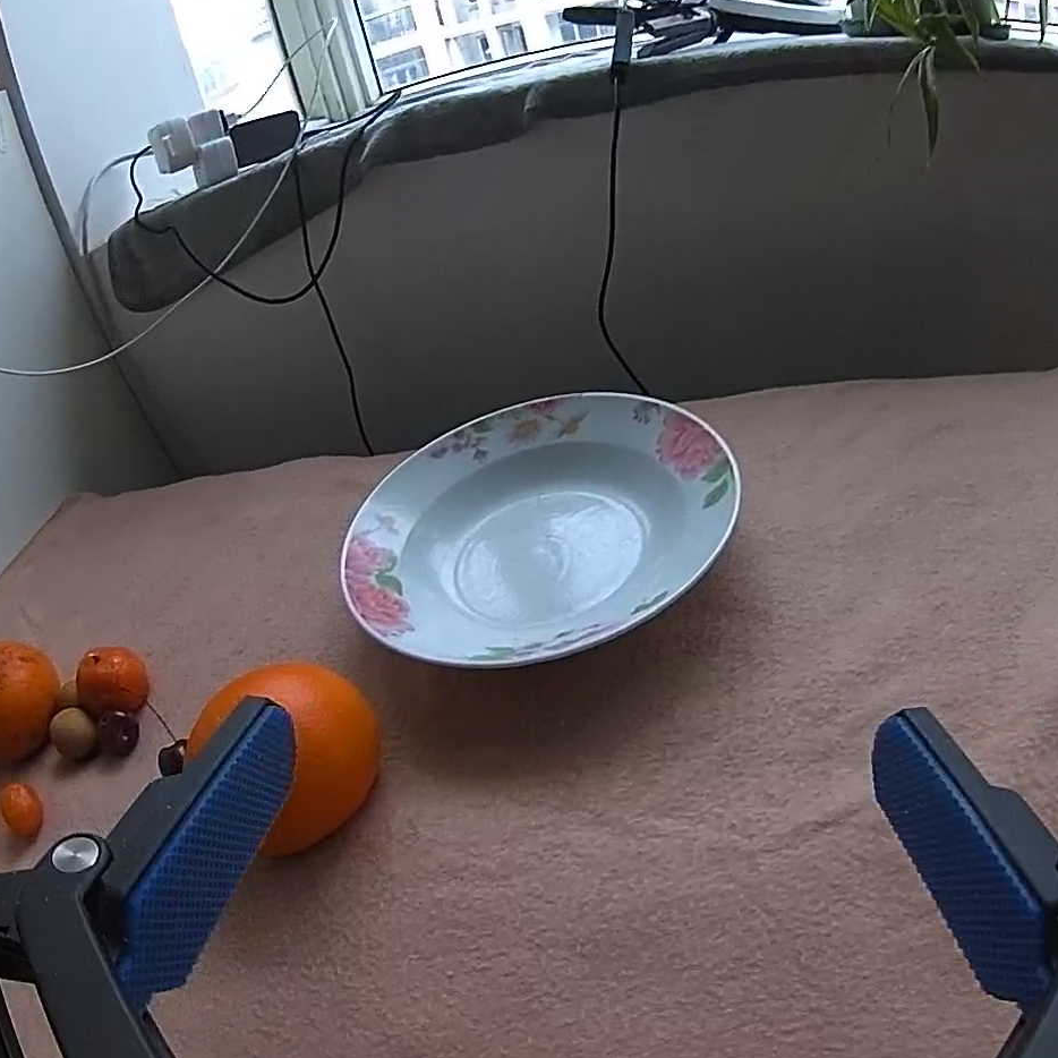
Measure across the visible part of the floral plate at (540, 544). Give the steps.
Real size: about 17.7 cm
Edge pixels: (344, 596), (738, 465)
Size in pixels = sqrt((738 - 344)^2 + (596 - 465)^2) = 415 px
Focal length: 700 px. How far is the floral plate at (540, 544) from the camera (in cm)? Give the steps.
Distance = focal length * real size / size in pixels = 700 * 17.7 / 415 = 29.9 cm
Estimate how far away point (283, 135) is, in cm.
51.5
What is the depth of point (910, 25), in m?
0.295
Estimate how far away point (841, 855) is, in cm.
18.1
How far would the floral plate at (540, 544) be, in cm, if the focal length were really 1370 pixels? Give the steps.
Distance = focal length * real size / size in pixels = 1370 * 17.7 / 415 = 58.4 cm
